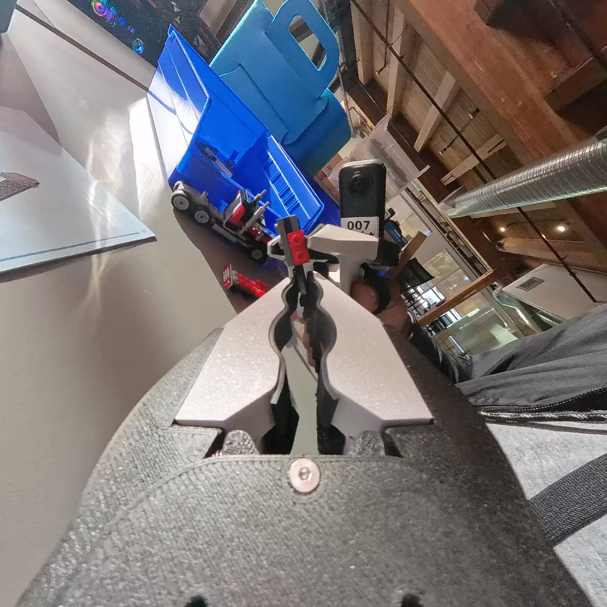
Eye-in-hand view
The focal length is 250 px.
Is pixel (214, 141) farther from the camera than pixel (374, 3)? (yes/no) No
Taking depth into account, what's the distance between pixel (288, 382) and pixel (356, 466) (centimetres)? Approximately 19.2 cm
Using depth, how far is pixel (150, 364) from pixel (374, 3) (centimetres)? Approximately 666.7 cm
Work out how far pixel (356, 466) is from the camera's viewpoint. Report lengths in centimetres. Approximately 5.2 cm
